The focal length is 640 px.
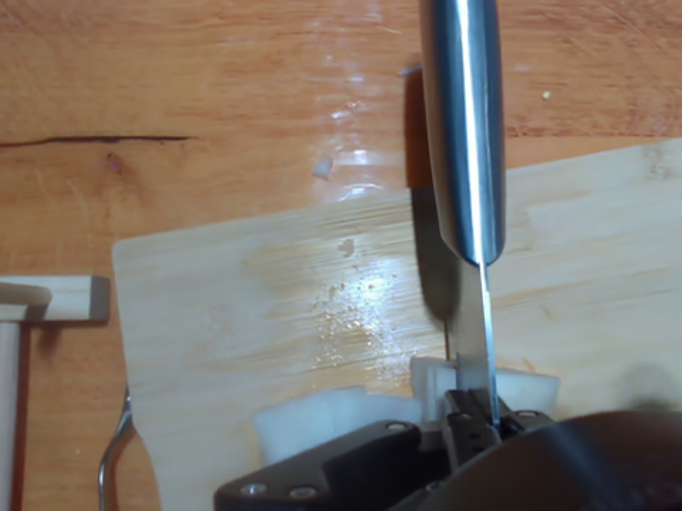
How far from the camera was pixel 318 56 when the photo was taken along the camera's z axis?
12.15 inches

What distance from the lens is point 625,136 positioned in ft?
0.967

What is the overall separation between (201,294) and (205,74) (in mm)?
108

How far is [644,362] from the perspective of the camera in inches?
10.56

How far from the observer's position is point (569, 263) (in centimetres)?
27.5

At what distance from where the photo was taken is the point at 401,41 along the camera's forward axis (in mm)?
307

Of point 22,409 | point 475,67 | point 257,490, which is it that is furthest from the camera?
point 22,409

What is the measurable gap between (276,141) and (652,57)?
7.14 inches

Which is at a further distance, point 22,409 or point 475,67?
point 22,409

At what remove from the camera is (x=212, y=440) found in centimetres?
27.2

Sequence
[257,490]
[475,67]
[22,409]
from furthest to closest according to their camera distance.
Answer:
[22,409] > [475,67] > [257,490]

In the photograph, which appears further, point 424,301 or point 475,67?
point 424,301

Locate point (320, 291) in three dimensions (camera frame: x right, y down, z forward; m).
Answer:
(-0.009, 0.016, 0.279)

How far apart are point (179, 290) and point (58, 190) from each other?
3.18 inches

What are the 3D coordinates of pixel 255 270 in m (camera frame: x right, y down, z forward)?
(-0.037, 0.006, 0.280)

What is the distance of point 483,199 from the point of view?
174mm

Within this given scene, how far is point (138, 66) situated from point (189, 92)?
2.8 cm

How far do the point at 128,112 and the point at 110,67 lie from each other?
0.081 ft

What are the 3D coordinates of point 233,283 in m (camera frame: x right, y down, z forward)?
(-0.046, 0.012, 0.280)

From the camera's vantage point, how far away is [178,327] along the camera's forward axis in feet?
0.914

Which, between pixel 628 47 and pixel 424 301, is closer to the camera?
pixel 424 301

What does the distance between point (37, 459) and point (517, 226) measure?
0.769 ft

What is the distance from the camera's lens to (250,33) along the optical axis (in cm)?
31.2
